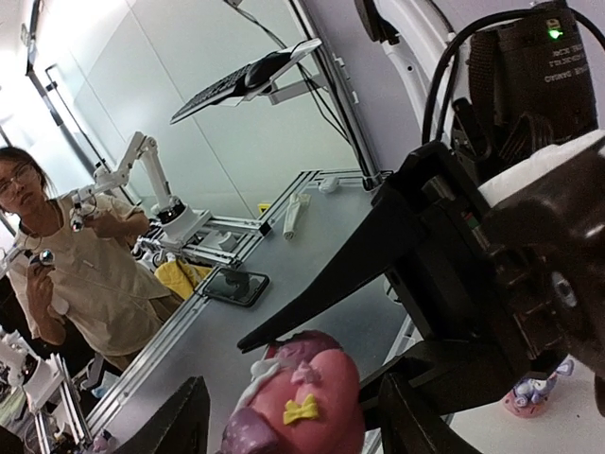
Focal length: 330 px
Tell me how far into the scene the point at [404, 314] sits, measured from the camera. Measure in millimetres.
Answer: 448 mm
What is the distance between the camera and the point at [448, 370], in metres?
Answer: 0.090 m
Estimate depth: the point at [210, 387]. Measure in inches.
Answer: 19.6 in
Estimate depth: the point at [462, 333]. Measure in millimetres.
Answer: 98 mm
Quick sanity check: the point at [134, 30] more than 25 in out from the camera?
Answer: yes
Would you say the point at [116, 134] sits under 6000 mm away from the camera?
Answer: yes
